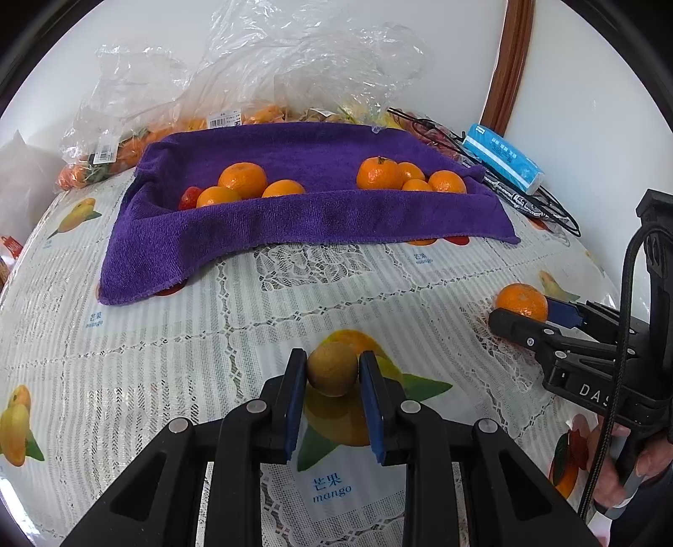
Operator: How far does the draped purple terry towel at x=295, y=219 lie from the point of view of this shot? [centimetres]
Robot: It's roughly 16.3 centimetres from the lens.
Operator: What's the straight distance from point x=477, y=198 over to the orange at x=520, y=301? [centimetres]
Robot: Around 11.7 centimetres, point to point.
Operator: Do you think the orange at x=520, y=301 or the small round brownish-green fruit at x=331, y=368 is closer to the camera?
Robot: It looks like the small round brownish-green fruit is nearer.
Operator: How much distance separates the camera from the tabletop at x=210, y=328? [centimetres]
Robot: Approximately 13.1 centimetres.
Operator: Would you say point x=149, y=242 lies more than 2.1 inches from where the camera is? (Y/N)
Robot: Y.
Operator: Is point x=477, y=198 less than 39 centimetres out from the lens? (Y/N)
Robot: Y.
